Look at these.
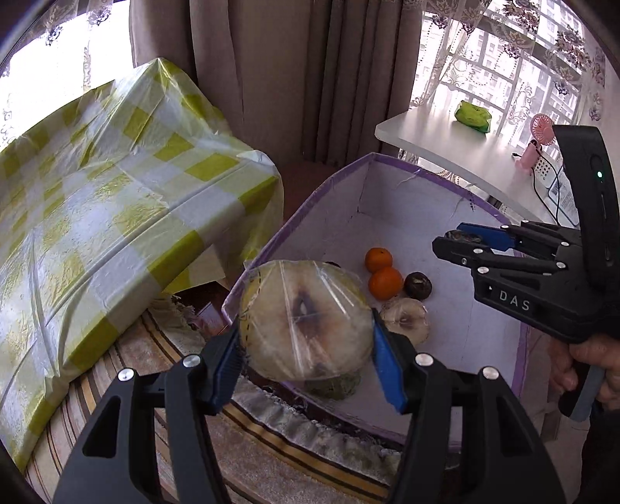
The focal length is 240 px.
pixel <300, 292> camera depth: 10.5 cm
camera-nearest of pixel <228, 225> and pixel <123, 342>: Pixel <123, 342>
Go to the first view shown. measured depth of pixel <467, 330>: 26.9 cm
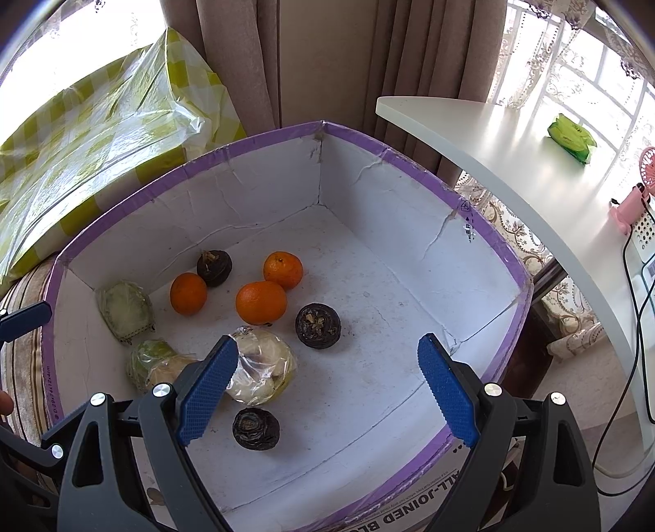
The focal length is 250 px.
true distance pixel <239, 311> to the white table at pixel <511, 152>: 35.5 cm
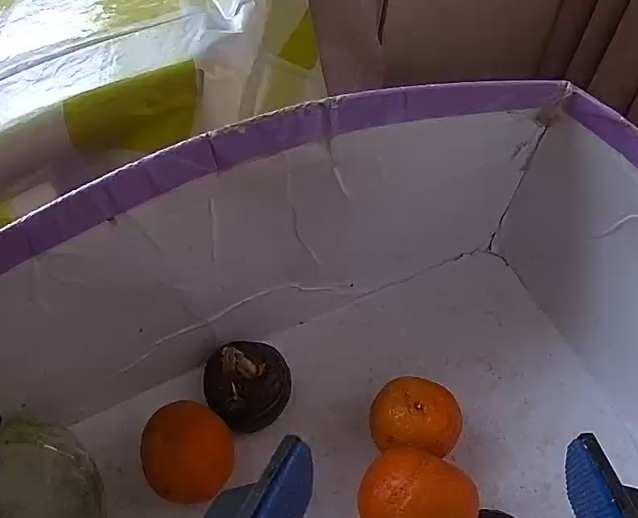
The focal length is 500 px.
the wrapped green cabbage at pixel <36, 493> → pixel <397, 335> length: 18.2 cm
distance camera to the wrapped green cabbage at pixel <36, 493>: 16.0 cm
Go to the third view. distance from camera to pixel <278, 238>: 19.8 cm
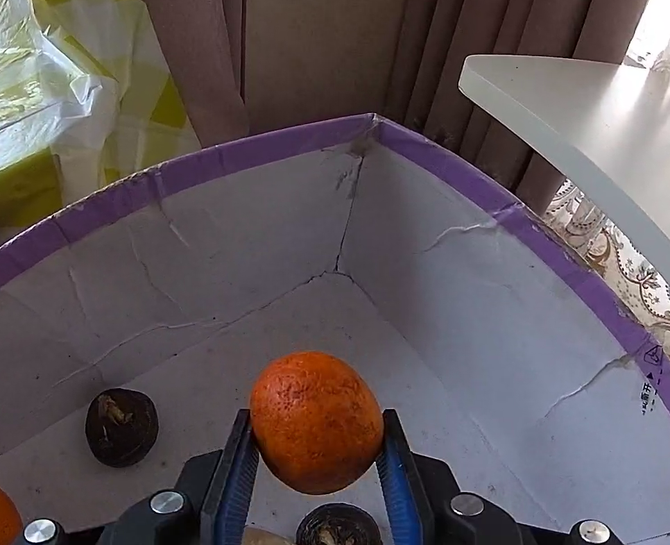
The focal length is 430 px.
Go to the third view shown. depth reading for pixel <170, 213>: 16.3 cm
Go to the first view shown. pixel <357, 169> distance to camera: 30.2 cm
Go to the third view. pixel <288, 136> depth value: 16.4 cm
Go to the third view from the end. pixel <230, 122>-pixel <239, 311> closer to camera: Pixel <239, 311>
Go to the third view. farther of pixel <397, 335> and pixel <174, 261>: Pixel <397, 335>
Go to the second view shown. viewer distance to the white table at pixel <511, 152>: 22.7 cm
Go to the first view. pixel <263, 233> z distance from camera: 31.1 cm
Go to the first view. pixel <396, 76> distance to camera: 53.0 cm
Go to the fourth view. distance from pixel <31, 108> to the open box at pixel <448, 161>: 22.3 cm
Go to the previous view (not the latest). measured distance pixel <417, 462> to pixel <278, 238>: 10.0 cm
